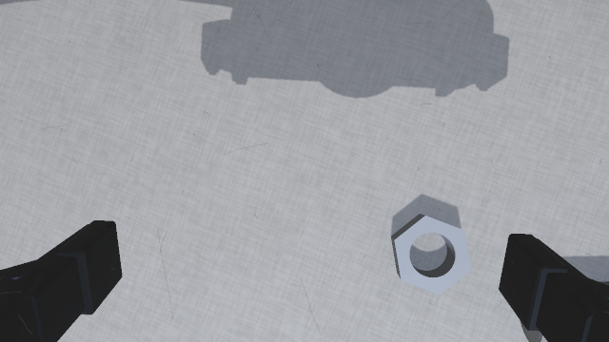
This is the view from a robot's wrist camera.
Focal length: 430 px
Distance from camera to the nut at [448, 267]: does it exceed 170 millimeters?
yes
Could you check if the spot at [109, 59] is closer to the camera than 400 millimeters?
yes
How far away does the spot at [100, 187] sit from the point where this was shot?
281 millimeters
Tell me the distance from the viewpoint to the spot at [326, 334].
261 millimeters
How far back from the lens is the spot at [572, 80]?
253 millimeters
Based on this photo, what's the distance between the spot at [572, 80] and the nut at [448, 267]?
134 millimeters
At what distance from the camera does the spot at [572, 40] appear?
254 millimeters
